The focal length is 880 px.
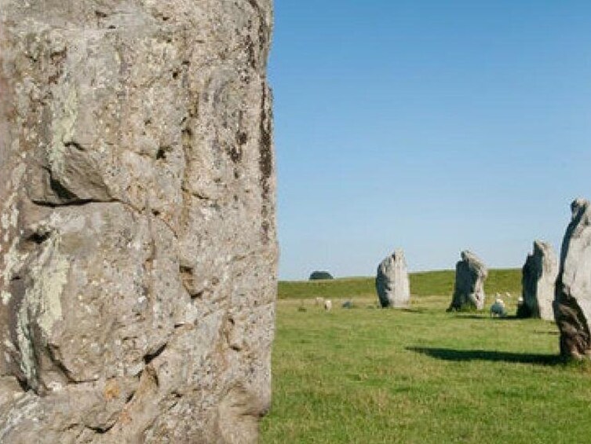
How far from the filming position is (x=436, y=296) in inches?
2133

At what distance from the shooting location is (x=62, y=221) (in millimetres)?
6370

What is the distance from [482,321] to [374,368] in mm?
14688

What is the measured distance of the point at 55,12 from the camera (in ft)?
22.6

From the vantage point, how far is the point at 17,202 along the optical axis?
662 cm

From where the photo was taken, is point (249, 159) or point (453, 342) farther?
point (453, 342)

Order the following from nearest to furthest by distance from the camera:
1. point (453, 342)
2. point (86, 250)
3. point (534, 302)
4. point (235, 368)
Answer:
point (86, 250)
point (235, 368)
point (453, 342)
point (534, 302)

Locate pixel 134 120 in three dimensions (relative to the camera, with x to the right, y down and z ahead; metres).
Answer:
(-1.19, -0.75, 6.53)

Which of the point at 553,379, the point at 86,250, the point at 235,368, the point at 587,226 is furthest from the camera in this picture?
the point at 587,226

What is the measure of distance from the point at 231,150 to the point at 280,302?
141ft

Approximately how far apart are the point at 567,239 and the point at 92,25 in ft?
47.7

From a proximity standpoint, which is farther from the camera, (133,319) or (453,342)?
(453,342)

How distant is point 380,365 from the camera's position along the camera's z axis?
17721 mm

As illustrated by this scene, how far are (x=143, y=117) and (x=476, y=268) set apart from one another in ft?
110

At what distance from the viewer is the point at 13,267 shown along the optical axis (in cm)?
656

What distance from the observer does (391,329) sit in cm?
2667

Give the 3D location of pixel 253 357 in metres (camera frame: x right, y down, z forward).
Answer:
(-0.36, 1.16, 7.59)

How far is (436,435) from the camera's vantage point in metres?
11.5

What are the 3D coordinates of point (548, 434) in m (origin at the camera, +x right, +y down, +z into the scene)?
(3.40, 2.86, 11.90)

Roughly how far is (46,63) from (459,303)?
110 ft

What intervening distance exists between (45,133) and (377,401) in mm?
8421

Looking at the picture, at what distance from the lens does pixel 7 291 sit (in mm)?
6538

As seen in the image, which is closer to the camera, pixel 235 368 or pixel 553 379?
pixel 235 368
